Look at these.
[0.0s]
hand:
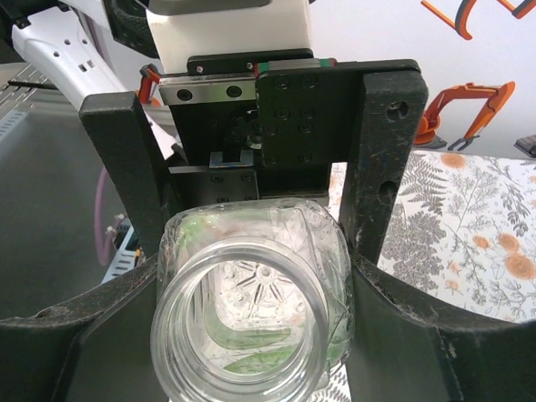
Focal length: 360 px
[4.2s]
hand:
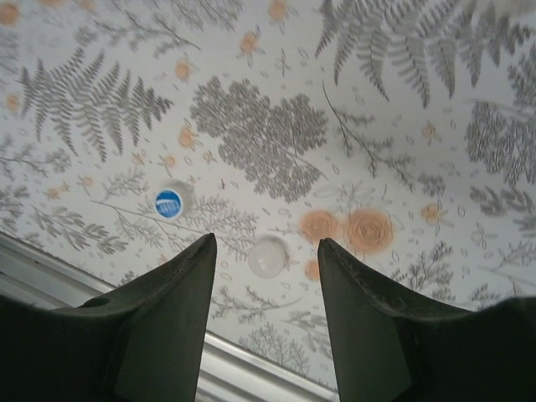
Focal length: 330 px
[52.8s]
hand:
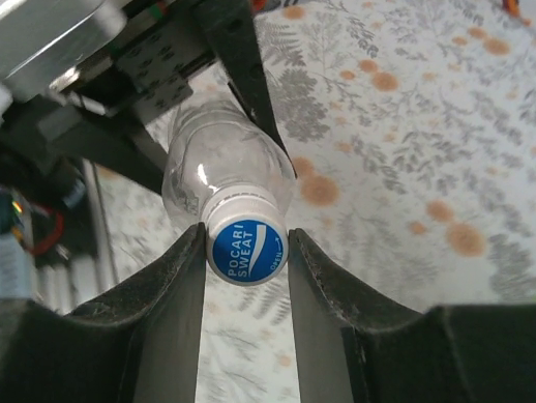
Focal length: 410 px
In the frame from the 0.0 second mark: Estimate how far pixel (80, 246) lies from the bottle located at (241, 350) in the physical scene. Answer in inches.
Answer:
19.6
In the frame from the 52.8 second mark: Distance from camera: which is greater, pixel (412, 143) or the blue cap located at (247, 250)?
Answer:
pixel (412, 143)
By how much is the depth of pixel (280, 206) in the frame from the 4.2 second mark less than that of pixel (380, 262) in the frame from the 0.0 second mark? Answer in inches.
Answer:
8.3
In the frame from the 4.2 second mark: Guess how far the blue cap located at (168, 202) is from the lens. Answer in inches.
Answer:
11.4
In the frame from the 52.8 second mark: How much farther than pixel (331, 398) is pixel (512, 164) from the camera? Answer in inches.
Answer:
17.7
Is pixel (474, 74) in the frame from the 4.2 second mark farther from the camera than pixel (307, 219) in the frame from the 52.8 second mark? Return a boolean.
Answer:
false
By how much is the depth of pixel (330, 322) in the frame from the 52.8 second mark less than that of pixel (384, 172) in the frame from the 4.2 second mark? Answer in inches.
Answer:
7.8
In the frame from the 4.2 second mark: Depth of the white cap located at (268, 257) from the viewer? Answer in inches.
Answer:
11.7
